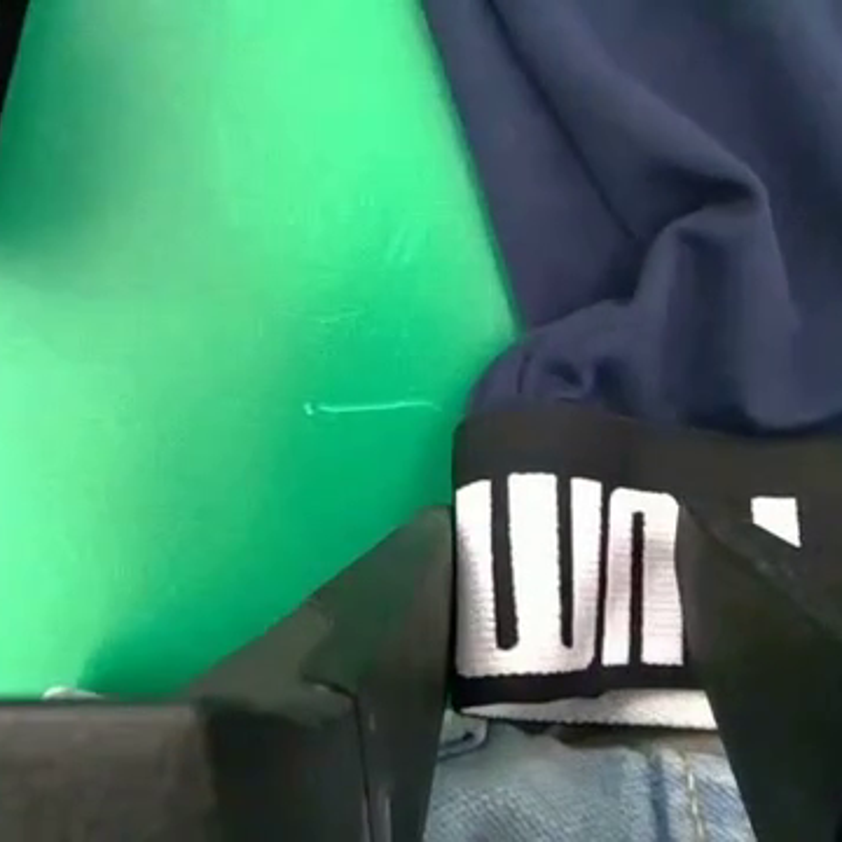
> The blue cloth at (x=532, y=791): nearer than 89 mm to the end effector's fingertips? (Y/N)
Y
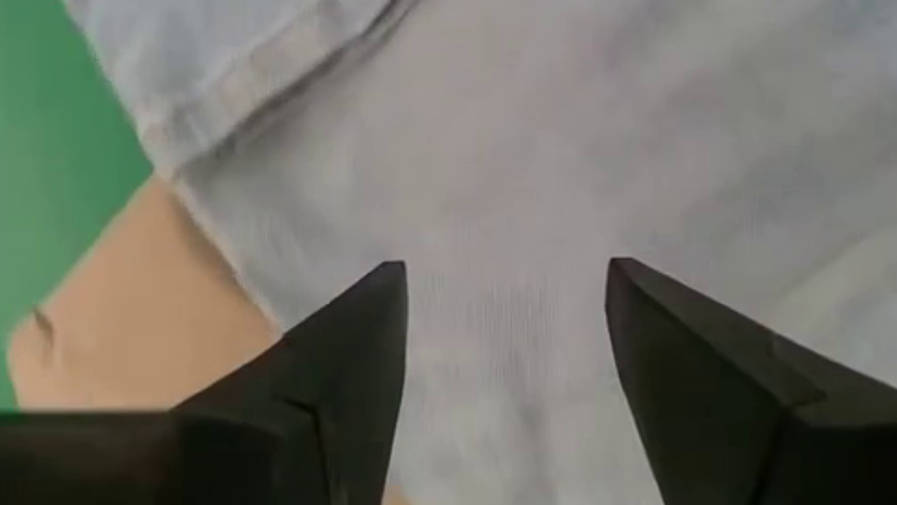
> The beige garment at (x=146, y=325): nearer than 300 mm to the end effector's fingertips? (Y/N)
Y
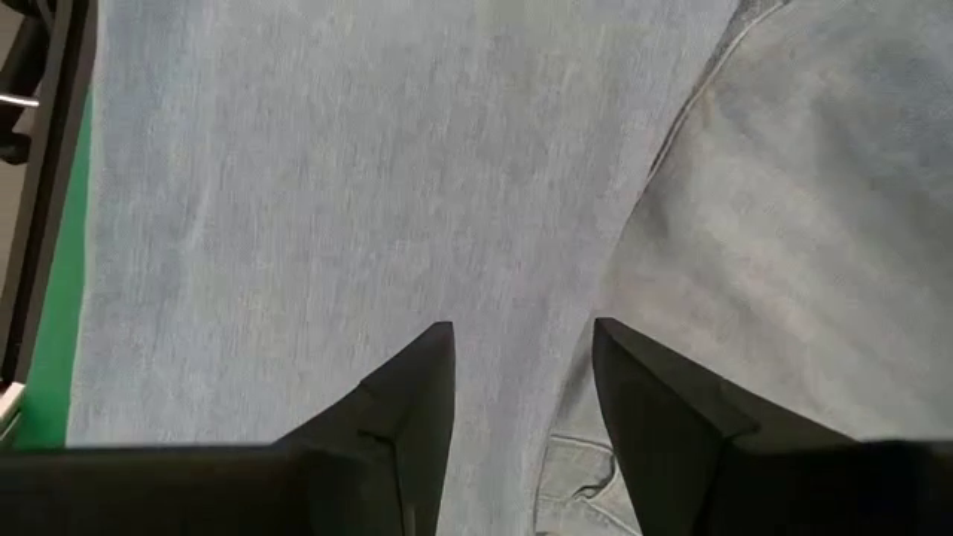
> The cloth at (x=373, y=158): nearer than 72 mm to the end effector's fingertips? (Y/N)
N
